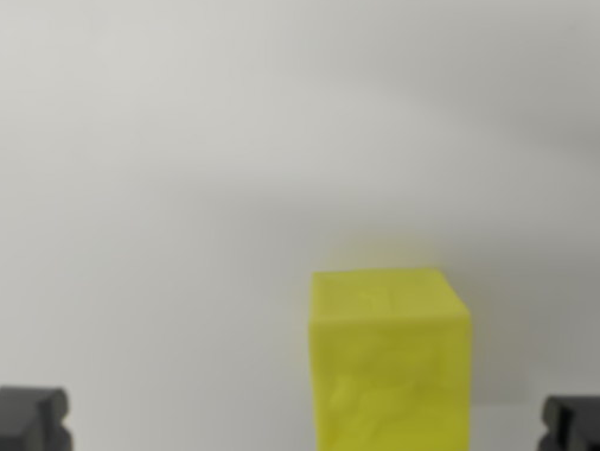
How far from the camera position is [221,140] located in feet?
0.774

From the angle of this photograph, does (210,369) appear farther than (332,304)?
Yes

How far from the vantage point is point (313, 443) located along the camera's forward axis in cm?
26.5

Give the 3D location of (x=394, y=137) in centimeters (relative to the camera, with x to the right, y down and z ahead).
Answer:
(3.7, -3.4, 23.4)

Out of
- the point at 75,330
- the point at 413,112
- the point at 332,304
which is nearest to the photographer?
the point at 332,304

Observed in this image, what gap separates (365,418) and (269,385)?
0.067 m

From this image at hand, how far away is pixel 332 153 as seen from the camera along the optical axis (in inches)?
9.29

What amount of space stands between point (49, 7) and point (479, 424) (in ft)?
0.792

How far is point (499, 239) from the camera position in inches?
9.53

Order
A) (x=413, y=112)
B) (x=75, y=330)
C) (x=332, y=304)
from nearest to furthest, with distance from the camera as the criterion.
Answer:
(x=332, y=304)
(x=413, y=112)
(x=75, y=330)

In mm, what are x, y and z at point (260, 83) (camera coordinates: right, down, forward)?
(-15, -54, 231)

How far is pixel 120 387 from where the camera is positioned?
260 millimetres

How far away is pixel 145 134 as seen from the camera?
236 millimetres

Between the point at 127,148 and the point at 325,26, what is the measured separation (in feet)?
0.292

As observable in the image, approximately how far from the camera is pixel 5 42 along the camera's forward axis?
230mm

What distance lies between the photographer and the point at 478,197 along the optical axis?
0.239 meters

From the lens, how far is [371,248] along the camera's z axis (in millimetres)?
244

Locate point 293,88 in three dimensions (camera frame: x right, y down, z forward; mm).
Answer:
(-2, -52, 231)

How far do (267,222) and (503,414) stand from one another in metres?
0.133

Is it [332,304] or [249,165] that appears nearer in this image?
[332,304]

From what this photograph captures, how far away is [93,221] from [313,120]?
9.7 centimetres

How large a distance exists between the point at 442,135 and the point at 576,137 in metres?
0.051

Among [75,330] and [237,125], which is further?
[75,330]
